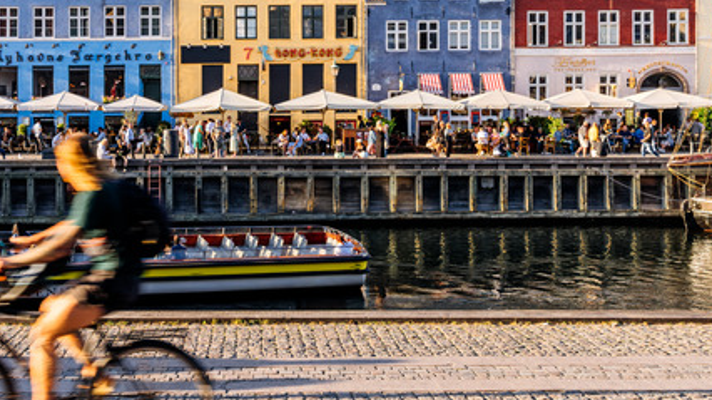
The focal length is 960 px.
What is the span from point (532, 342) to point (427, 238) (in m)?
19.5

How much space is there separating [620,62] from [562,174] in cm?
1447

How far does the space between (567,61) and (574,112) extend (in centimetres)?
331

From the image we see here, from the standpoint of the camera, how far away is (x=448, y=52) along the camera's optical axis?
44969mm

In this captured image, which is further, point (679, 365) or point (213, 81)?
point (213, 81)

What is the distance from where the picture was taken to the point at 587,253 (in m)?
27.0

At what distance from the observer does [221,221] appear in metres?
32.0

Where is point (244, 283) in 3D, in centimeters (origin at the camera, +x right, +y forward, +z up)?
(-215, 1856, -160)

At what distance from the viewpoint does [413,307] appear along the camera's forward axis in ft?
61.7

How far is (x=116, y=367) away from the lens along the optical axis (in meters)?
6.23

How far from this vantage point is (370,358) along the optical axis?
30.6ft

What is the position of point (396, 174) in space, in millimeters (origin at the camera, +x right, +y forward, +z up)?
(1386, 32597, 863)

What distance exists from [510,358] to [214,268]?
10.1m

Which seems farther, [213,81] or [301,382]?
[213,81]

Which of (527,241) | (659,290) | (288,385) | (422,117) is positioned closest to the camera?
(288,385)

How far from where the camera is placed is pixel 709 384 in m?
8.44

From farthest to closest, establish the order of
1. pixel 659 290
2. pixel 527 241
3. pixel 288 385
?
pixel 527 241, pixel 659 290, pixel 288 385

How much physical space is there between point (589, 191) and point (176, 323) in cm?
2509

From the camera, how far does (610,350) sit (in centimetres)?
977

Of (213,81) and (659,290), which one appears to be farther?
(213,81)

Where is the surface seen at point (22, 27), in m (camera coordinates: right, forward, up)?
(-15.65, 44.08, 8.07)

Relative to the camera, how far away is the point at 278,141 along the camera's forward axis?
118 feet

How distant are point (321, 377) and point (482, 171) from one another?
973 inches
